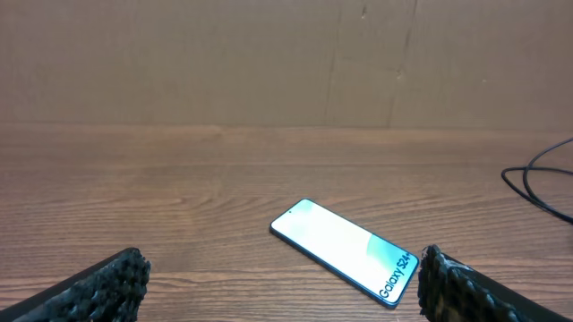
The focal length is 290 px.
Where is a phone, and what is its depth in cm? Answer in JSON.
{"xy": [369, 262], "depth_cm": 30.6}
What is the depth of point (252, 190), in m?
0.422
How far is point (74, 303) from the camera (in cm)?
6.5
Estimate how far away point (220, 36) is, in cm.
53.8
